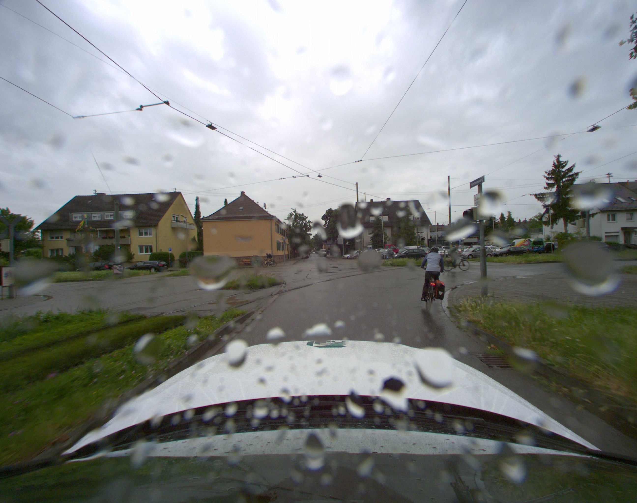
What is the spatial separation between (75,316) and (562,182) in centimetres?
5456

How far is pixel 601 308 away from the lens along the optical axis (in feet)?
15.6

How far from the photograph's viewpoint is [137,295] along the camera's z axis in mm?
10174

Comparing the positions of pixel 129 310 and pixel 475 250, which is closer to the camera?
pixel 129 310

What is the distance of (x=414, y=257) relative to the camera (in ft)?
88.5

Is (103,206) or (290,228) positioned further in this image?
(290,228)

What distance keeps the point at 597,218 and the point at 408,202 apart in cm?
3248

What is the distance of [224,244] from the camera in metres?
34.3

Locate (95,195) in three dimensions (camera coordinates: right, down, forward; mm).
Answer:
(-41842, -9936, 43894)

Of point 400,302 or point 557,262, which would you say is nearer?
point 400,302

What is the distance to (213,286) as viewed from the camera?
35.4ft

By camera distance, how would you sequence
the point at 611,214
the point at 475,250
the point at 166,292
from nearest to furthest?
the point at 166,292
the point at 475,250
the point at 611,214

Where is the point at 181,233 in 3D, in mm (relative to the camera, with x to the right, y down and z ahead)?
(-26197, -2951, 44176)

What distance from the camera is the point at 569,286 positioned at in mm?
8379

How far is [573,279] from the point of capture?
10.3 metres

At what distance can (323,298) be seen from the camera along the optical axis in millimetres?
7789

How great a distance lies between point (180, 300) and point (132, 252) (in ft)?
128

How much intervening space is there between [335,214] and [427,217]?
22298mm

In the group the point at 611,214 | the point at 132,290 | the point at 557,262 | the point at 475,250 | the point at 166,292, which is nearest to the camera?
the point at 166,292

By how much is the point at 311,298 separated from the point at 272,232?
28.0m

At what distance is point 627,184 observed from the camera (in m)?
42.4

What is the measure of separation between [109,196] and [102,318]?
51989mm

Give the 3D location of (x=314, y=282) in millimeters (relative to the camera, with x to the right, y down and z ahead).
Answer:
(-414, 1588, 11775)
